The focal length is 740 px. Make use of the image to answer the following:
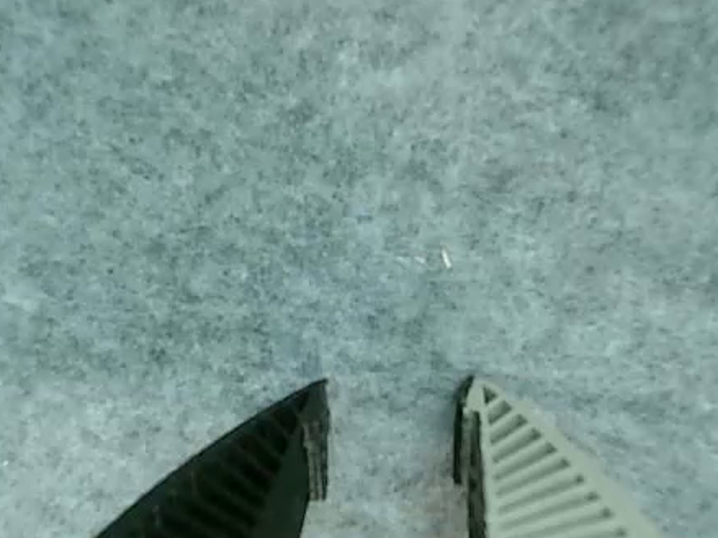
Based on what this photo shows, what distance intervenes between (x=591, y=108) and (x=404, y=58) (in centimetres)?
2.8

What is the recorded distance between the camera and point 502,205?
0.362 feet

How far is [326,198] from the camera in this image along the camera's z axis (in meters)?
0.110

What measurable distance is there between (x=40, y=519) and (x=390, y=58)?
0.094m

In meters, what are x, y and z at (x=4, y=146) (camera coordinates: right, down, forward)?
(-0.052, -0.018, 0.108)

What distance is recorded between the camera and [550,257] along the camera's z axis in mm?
112

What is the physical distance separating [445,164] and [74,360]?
0.214 ft

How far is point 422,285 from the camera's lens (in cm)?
11.3

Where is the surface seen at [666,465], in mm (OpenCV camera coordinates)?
(50, 32, 120)

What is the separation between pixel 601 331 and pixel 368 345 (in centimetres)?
3.6

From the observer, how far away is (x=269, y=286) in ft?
0.371

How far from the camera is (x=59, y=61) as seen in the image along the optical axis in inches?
4.16

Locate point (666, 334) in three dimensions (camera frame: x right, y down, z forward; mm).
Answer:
(48, 10, 115)

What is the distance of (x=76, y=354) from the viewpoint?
11.6 centimetres

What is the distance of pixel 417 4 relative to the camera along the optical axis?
0.341 feet

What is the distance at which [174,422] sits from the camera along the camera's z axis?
11.8 cm

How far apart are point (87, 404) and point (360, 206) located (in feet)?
0.178
